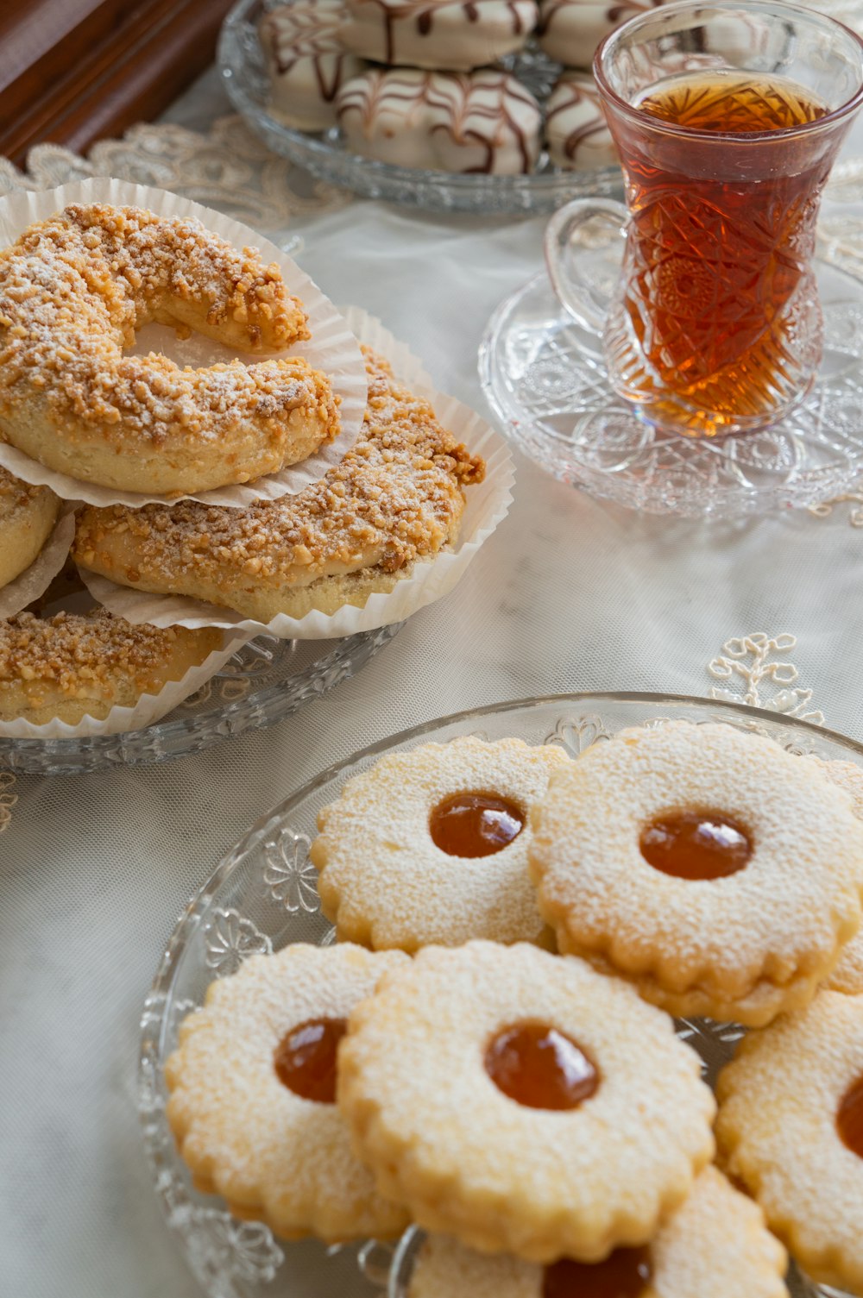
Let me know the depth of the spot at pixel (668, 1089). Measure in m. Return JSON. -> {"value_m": 0.313}
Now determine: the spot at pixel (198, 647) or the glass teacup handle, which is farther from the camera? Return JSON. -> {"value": "glass teacup handle"}
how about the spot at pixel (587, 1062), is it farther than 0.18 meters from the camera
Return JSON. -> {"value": true}
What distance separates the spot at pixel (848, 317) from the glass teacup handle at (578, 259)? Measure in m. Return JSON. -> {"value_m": 0.079}
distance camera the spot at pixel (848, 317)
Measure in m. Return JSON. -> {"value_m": 0.511}
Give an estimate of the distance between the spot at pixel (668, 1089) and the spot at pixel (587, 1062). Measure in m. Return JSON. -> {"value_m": 0.014}
